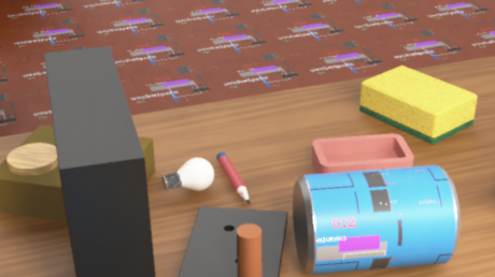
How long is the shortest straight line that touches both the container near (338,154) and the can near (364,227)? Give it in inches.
3 inches
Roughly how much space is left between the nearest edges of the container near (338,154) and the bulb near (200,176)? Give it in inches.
4 inches
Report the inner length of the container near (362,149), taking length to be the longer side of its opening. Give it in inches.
3 inches
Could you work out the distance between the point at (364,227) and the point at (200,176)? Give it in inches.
7 inches
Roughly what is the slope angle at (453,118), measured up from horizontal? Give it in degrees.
90 deg
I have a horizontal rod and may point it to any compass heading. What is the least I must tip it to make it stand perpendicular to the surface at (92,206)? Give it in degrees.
0 deg
